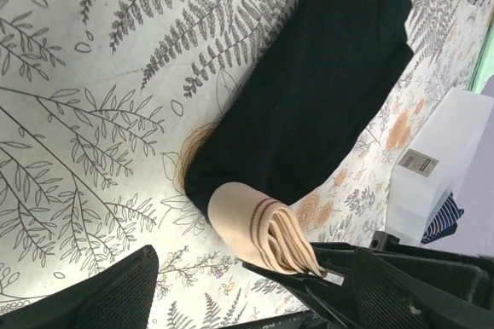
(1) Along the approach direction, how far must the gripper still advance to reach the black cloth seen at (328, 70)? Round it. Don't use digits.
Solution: five inches
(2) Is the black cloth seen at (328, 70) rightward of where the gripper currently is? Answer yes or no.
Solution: yes
